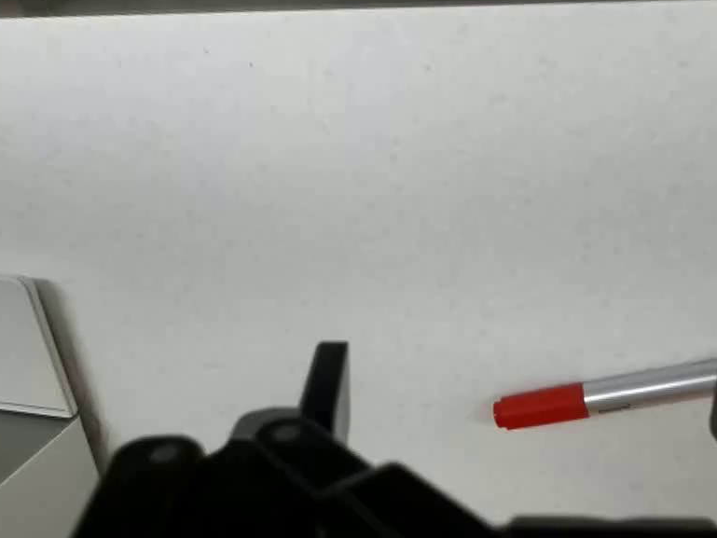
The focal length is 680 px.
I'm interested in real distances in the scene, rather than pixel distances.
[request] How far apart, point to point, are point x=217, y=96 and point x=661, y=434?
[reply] roughly 0.287 m
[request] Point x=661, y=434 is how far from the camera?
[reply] 0.344 m.
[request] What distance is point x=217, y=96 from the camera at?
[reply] Roughly 0.356 m from the viewpoint.
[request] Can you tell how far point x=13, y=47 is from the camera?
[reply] Looks like 0.385 m.
